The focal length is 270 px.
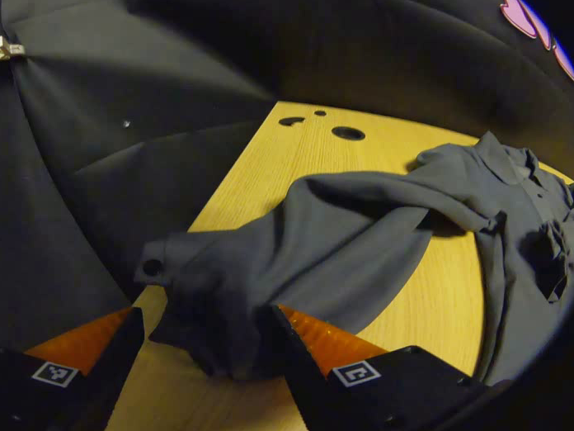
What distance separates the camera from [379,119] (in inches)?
18.42

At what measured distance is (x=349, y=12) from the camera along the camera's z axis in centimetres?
29.5

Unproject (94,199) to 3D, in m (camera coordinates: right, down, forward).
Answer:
(-0.368, -0.030, 0.410)

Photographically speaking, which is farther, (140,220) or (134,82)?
(140,220)

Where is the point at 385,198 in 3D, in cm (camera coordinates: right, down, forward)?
(8.5, -1.4, 21.5)

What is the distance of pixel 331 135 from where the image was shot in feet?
1.276

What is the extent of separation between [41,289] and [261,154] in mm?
507

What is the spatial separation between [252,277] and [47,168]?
1.464 ft

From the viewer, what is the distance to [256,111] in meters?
0.499

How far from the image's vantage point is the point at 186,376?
121 millimetres

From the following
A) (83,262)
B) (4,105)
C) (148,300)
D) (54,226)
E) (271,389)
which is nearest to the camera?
(271,389)

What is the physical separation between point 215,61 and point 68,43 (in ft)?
0.903

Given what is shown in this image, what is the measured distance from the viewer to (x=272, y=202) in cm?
26.2

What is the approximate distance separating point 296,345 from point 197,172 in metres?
0.483

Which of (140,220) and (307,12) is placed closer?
(307,12)

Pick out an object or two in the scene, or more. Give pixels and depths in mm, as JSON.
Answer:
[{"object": "outstretched sleeve", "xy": [256, 279], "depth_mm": 166}]

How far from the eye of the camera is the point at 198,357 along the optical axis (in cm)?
12.7

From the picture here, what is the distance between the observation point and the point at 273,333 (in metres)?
0.134
